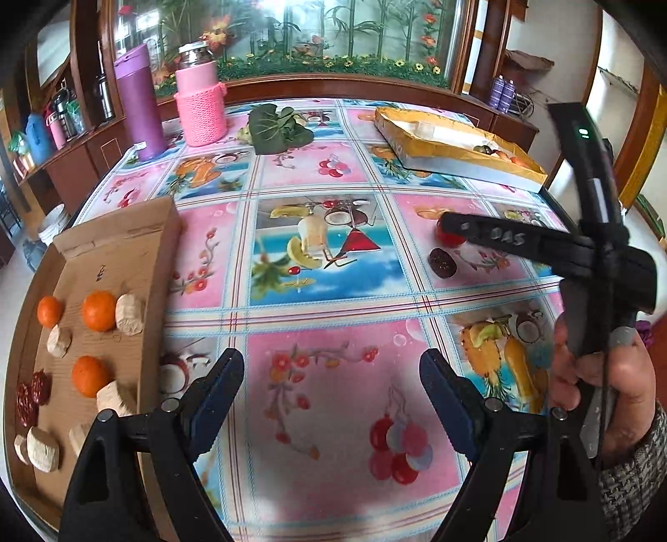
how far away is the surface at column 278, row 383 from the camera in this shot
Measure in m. The camera is separated from the surface at column 278, row 383 by 0.15 m.
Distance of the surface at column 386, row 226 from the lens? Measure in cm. The estimated depth of the surface at column 386, row 226 from the camera is 24 cm.
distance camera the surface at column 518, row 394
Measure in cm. The depth of the surface at column 518, row 394 is 14 cm.
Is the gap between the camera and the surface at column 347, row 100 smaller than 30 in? Yes.
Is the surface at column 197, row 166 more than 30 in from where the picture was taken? No.
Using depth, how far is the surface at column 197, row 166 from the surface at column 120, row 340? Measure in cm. In the real scene, the surface at column 197, row 166 and the surface at column 120, row 340 are separated by 26 cm, point to point.
